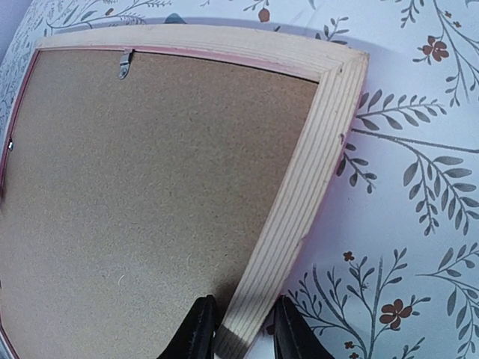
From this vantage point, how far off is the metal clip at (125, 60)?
About 5.4 inches.

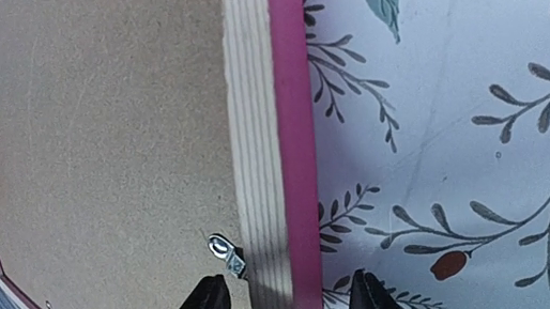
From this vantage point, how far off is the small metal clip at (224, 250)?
About 4.5 inches.

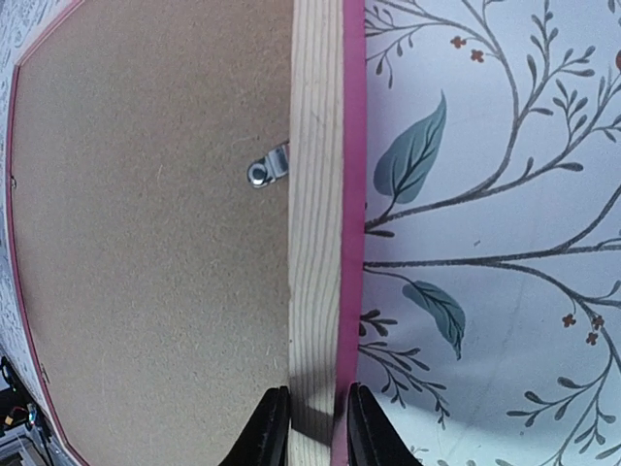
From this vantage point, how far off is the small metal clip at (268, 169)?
About 3.7 inches.

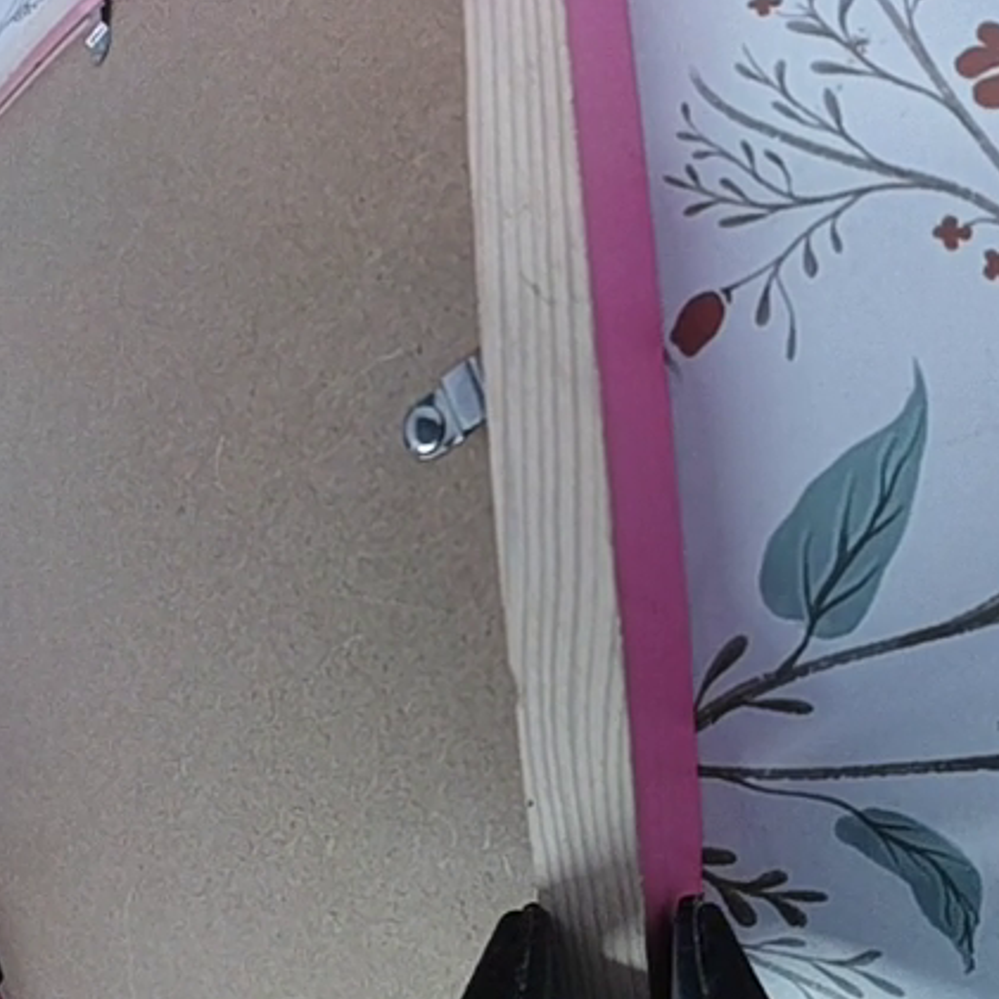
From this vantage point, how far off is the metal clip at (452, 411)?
About 4.3 inches.

